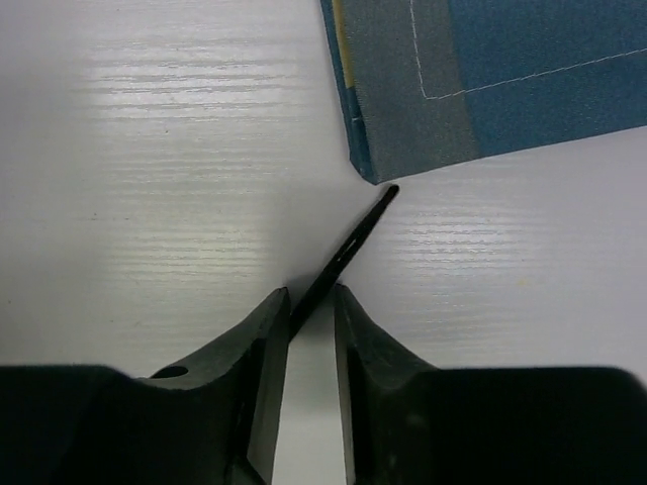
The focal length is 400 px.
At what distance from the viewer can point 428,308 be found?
6.14 inches

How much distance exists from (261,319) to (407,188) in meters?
0.069

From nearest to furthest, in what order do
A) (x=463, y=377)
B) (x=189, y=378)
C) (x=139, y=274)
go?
(x=463, y=377)
(x=189, y=378)
(x=139, y=274)

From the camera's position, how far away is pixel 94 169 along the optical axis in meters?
0.145

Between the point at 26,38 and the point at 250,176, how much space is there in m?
0.085

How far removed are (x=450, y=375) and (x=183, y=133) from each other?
0.430ft

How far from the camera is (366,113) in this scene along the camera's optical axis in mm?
127

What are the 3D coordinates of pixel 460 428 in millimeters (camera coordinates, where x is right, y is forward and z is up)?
(10, 30, -14)

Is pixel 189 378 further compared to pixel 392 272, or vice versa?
pixel 392 272

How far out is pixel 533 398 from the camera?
0.032 meters

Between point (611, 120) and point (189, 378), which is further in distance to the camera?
point (611, 120)

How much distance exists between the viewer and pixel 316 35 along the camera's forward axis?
0.125m

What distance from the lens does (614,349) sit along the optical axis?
0.156m

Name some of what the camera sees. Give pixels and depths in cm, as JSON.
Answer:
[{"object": "thin black strip", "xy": [349, 248], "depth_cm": 14.1}]

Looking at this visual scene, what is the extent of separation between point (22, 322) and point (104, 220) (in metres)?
0.065

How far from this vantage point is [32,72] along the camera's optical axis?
0.439 ft

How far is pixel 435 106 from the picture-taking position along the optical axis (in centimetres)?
12.5

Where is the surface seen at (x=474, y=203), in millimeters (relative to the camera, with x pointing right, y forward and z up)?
(53, 141, 15)
